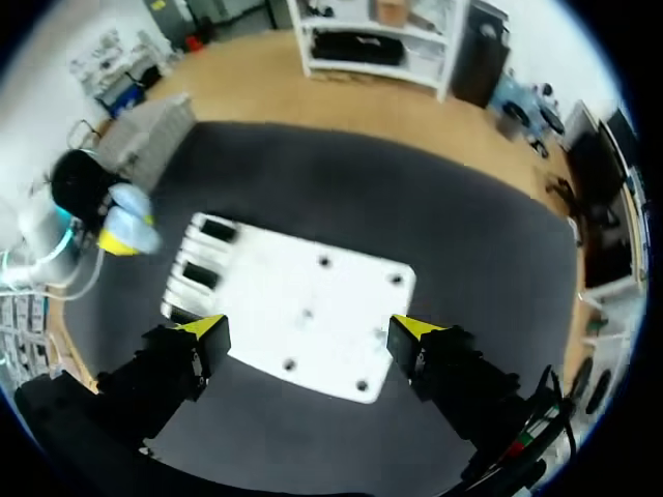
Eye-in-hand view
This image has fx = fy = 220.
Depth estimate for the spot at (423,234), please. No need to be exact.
About 24 centimeters
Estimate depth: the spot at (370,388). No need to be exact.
About 19 centimeters
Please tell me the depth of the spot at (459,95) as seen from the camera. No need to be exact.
About 127 centimeters
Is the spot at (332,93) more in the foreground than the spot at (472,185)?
Nope
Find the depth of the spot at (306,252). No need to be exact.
About 25 centimeters
